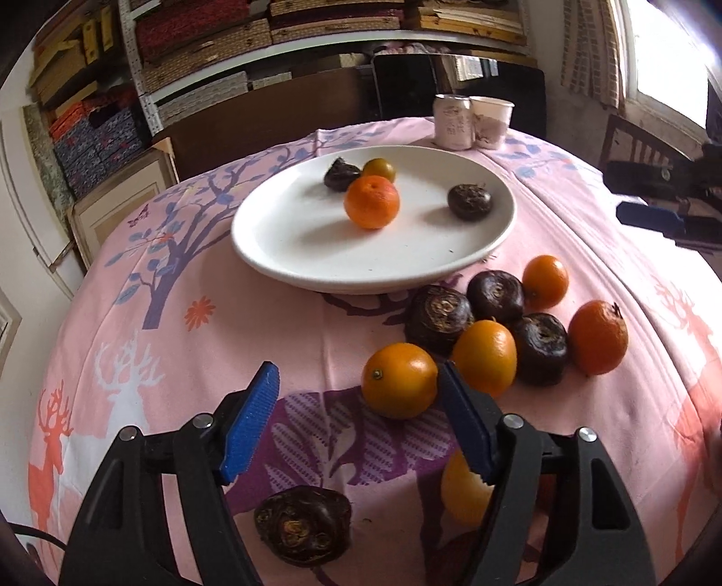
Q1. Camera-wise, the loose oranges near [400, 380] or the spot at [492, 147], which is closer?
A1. The loose oranges near [400, 380].

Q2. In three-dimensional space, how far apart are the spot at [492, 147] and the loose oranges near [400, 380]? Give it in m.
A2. 0.428 m.

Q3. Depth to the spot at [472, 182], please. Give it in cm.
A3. 25.4 cm.

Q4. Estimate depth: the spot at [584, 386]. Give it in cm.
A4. 11.9 cm.

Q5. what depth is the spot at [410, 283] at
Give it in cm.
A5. 15.1 cm.

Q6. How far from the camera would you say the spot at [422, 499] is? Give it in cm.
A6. 10.2 cm.

